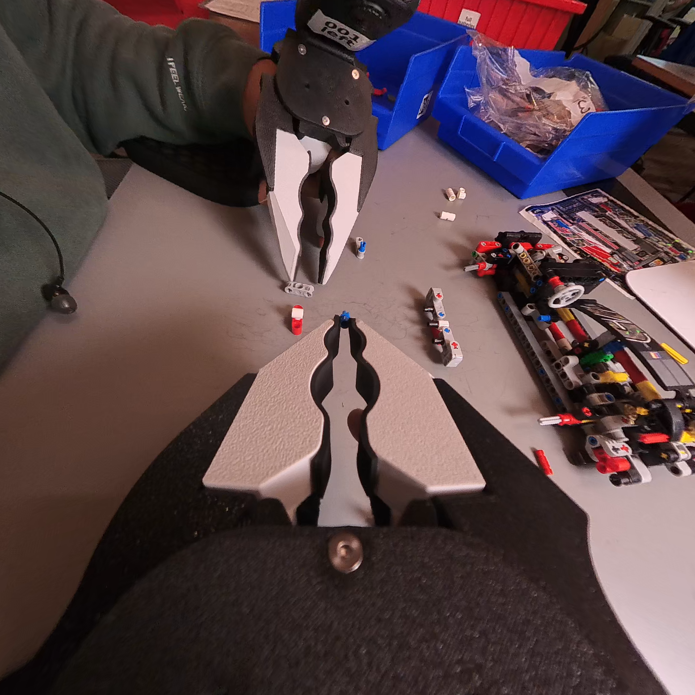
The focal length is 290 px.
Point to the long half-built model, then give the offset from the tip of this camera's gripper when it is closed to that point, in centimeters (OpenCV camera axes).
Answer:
[586, 361], offset (18.1, 2.5, 6.8)

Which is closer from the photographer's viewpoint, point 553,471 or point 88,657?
point 88,657

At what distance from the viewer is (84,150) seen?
0.789ft

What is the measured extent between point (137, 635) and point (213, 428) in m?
0.041

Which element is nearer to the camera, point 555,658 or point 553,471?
point 555,658

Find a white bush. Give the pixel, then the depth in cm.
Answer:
(298,311), 21.7 cm

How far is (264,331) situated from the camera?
22.1 centimetres

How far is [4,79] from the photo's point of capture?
0.594ft

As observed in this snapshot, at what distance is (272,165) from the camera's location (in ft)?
0.674

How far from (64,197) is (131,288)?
7.7 centimetres

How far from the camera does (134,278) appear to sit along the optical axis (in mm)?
230

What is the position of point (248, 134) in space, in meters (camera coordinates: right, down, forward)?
(-0.098, -0.210, 0.288)

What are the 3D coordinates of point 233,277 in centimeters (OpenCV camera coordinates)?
(-9.6, -5.9, 24.5)

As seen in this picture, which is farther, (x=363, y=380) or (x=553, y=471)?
(x=553, y=471)

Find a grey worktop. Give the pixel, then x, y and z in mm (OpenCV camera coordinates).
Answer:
[376, 210], at (33, -156, 332)

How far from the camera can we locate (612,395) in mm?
211

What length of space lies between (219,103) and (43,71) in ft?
0.482

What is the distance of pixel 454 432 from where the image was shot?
7.6 cm

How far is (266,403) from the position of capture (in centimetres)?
8.4

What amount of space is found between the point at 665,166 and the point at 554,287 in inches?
151.17

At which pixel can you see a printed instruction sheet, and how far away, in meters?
(605, 229), 0.384 meters
